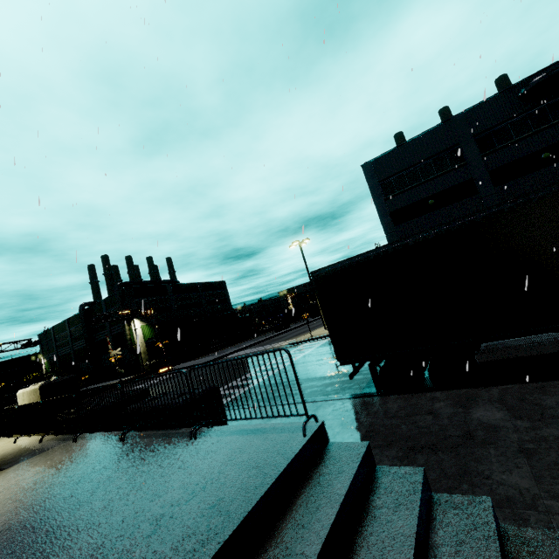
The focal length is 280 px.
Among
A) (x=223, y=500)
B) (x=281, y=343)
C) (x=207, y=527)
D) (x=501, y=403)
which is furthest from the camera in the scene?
(x=281, y=343)

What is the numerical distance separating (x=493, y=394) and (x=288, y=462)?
5386 millimetres

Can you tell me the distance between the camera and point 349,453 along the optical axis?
3061mm

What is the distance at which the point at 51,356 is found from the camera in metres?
65.4

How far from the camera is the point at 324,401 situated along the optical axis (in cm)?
832

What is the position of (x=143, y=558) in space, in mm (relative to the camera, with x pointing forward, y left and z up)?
(2006, 975, -2003)

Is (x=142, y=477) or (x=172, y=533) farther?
(x=142, y=477)

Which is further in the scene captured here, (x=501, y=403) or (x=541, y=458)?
(x=501, y=403)

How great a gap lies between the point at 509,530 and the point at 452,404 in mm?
3736

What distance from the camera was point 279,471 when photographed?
2621 mm

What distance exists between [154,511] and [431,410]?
218 inches

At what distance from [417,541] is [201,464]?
2.25 metres

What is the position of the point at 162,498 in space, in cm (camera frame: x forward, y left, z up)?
(274, 114, -215)

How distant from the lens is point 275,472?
2.61m

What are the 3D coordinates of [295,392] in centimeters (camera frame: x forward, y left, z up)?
(1104, -64, -447)

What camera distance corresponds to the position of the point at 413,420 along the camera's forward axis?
5.70 meters

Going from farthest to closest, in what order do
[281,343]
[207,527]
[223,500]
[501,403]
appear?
[281,343] → [501,403] → [223,500] → [207,527]

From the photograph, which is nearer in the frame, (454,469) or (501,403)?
(454,469)

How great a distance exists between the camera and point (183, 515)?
237 centimetres

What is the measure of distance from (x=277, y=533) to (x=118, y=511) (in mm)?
1662

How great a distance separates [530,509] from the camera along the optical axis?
3.07 m

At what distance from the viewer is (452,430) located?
196 inches

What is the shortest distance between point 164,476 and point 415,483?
2698 mm
